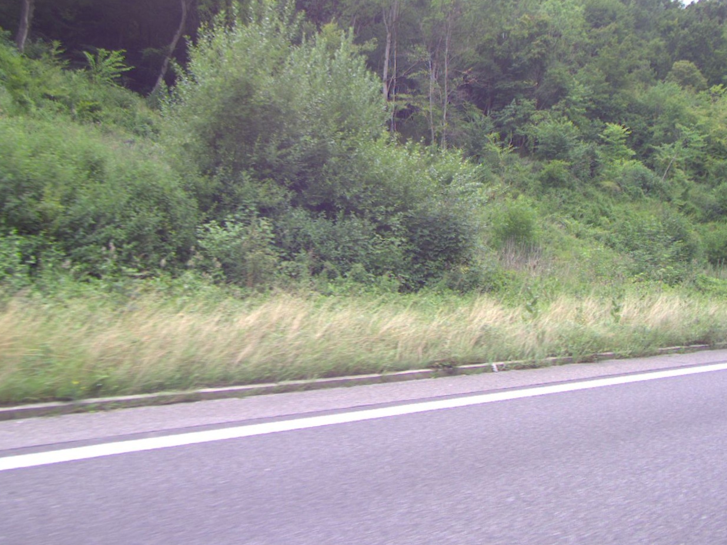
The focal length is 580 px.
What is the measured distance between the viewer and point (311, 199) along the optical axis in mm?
15124

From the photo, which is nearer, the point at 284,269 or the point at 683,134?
the point at 284,269

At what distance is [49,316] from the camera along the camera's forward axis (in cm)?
712

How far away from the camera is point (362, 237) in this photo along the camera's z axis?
14.6 meters

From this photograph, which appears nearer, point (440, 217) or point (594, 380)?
point (594, 380)

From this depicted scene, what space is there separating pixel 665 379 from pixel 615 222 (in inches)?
2084

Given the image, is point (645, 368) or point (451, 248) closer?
point (645, 368)

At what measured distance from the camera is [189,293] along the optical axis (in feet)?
34.3

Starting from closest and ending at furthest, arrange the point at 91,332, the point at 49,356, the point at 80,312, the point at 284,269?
the point at 49,356 → the point at 91,332 → the point at 80,312 → the point at 284,269

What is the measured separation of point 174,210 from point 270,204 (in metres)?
3.58

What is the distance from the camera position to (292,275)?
12.8 metres

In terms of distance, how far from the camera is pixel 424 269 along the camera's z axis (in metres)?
16.0

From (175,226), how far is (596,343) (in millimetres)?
8499

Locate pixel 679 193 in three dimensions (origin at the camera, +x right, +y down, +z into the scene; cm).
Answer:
(3398, -829, 6738)

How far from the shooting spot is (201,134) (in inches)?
559

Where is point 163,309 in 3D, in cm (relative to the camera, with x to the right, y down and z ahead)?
(-310, 55, 866)

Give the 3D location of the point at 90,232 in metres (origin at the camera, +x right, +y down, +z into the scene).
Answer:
(-4.88, -0.69, 9.88)

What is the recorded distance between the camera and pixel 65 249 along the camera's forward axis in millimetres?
9856

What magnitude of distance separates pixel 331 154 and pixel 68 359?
32.2 feet

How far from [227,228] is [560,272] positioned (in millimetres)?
11800

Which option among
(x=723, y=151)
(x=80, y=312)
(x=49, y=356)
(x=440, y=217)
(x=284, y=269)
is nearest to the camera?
(x=49, y=356)

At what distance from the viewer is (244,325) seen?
7717 millimetres

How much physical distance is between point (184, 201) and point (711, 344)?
12.1 m
